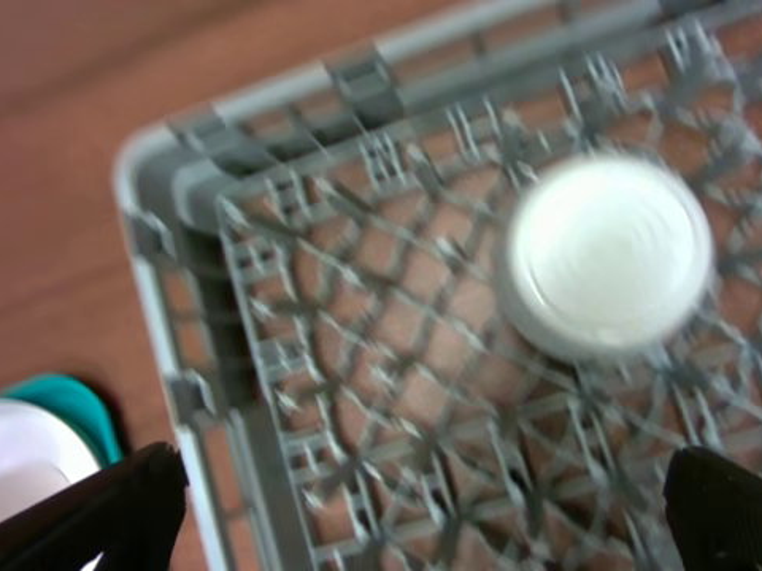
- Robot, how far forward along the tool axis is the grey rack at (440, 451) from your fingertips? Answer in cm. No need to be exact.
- around 19cm
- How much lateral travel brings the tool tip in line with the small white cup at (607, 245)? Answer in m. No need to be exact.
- 0.09m to the right
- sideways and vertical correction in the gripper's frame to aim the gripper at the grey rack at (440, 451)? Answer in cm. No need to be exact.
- 1cm to the right, 17cm down
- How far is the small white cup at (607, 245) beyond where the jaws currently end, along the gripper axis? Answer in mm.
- around 167mm
